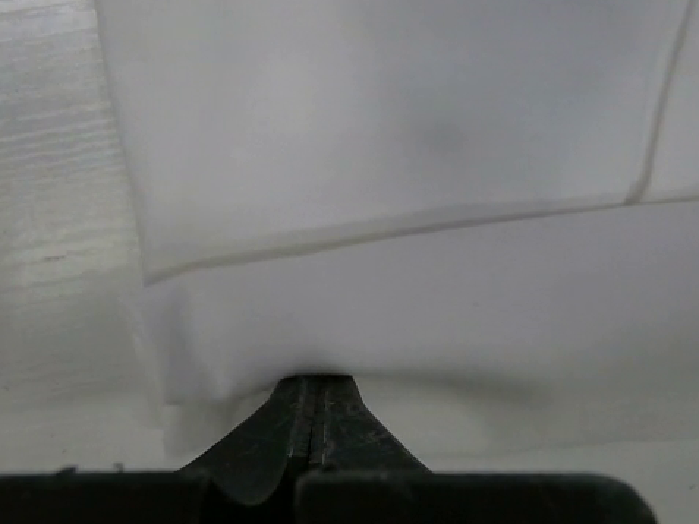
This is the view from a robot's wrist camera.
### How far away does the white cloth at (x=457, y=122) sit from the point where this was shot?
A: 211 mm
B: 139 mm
B: 139 mm

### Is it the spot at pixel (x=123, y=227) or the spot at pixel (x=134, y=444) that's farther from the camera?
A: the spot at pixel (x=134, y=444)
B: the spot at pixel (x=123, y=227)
A: the spot at pixel (x=134, y=444)

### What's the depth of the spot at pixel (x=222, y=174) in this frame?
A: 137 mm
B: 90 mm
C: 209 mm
A: 137 mm

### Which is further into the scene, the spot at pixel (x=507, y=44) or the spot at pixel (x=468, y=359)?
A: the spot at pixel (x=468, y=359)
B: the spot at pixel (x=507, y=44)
A: the spot at pixel (x=468, y=359)

